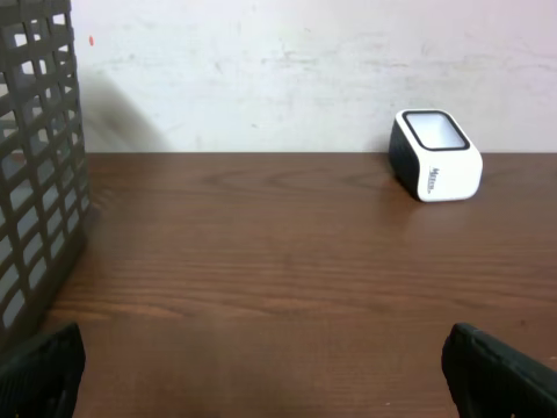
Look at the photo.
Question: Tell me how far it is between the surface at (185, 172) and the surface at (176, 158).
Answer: 52 millimetres

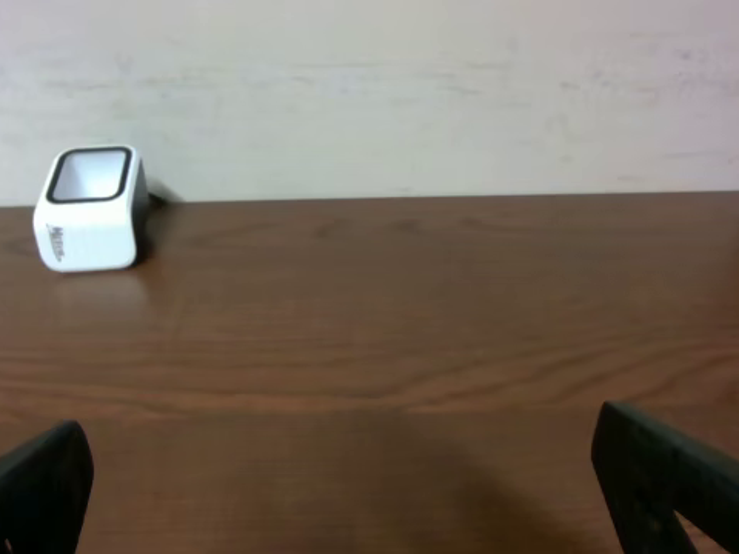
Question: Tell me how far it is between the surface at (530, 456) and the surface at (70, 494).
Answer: 265 millimetres

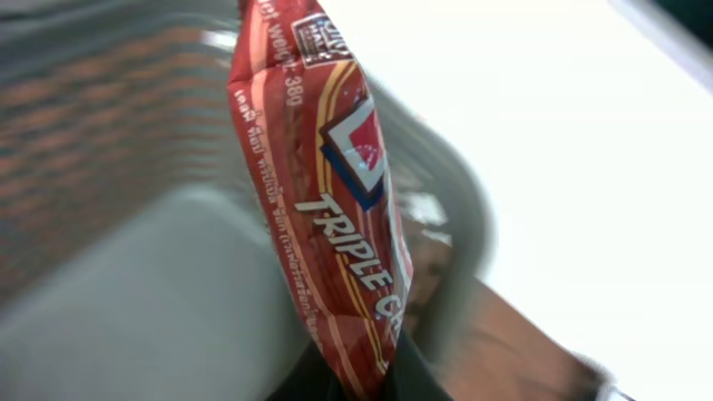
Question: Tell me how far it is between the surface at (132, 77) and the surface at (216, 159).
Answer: 139 millimetres

